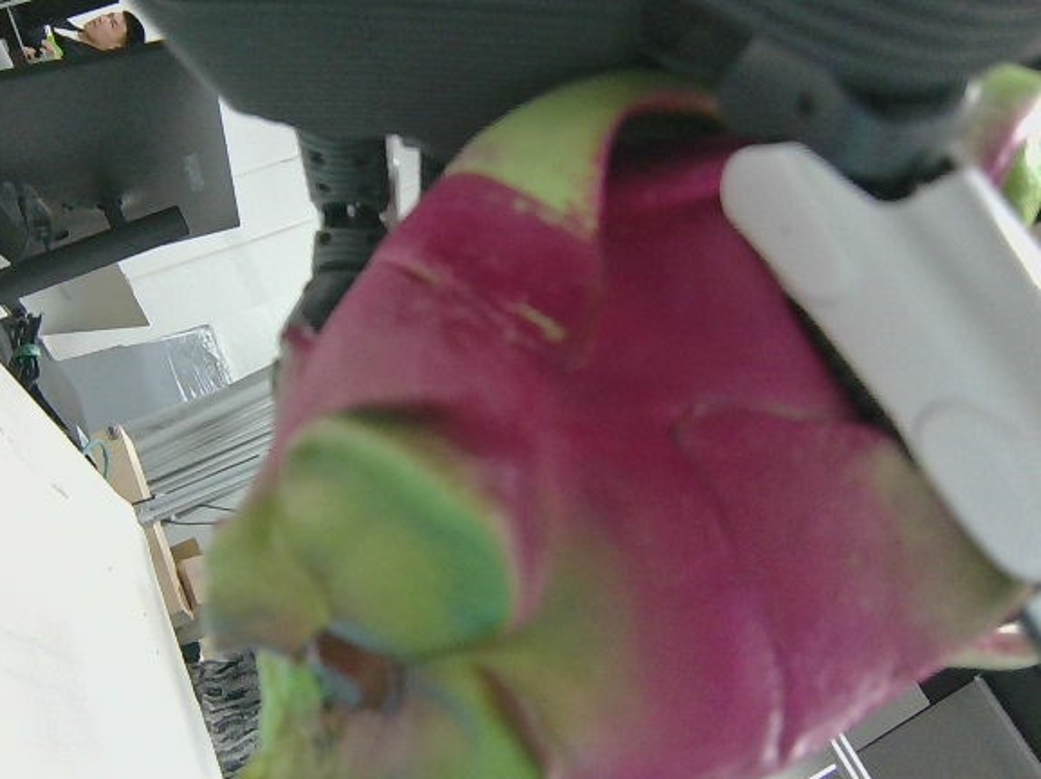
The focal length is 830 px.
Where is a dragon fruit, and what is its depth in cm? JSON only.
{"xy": [578, 545], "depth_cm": 8.4}
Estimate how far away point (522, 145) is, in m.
0.086
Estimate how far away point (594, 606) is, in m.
0.084
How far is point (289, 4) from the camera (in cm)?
8.2
